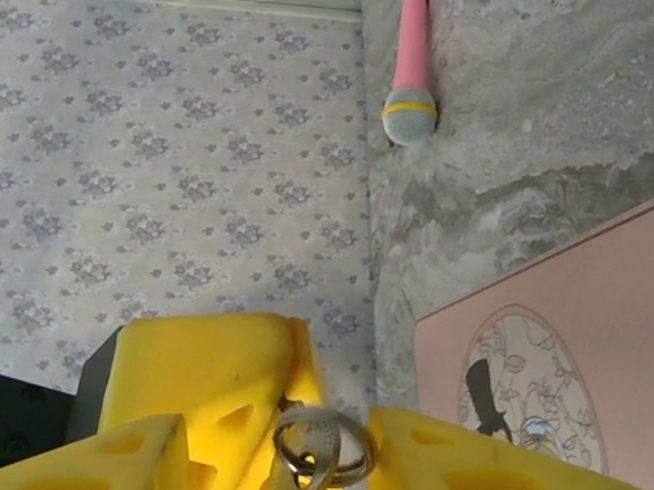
Q1. Roughly how far is the surface at (75, 294) from the surface at (631, 39) in the actual scene (inches)? Digits only.
A1. 25.2

Q2. So how far is the surface at (521, 221) from the surface at (75, 9) (inches)? Digits only.
A2. 26.7

Q3. The surface at (75, 294) is how far from the camera (inches)? Digits only.
A3. 28.5

Q4. How far do you reckon the surface at (193, 392) is from the surface at (575, 109) (inches)? Digits only.
A4. 13.9

Q5. Check whether the surface at (521, 221) lies at a greater depth than the surface at (193, 392). (yes/no)
A5. Yes

Q6. Is the surface at (75, 9) at less than 15in from the camera? (yes/no)
A6. No

Q7. quick q: the surface at (438, 66) farther from cam than the surface at (575, 109)? (yes/no)
A7. Yes

Q8. Find the distance between the surface at (631, 39) and the camera. I need it in inches. Digits only.
A8. 13.4

